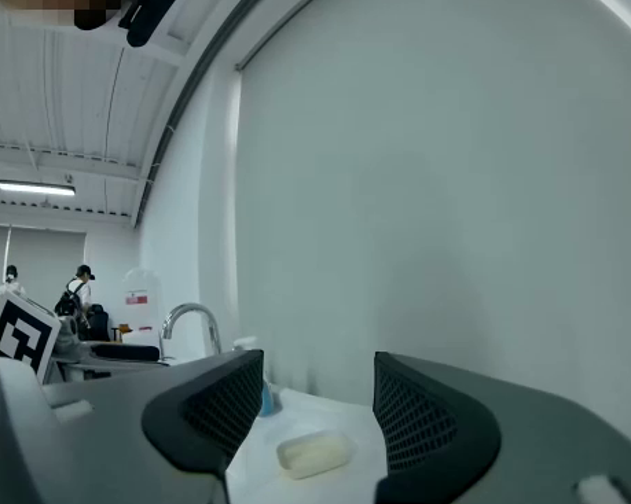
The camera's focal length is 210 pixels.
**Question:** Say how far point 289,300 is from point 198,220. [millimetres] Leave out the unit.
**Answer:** 499

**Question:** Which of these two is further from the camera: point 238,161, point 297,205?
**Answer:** point 238,161

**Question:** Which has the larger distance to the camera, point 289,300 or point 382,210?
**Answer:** point 289,300

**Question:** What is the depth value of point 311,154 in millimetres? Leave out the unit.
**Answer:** 613

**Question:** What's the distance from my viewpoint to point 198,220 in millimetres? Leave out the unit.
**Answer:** 765

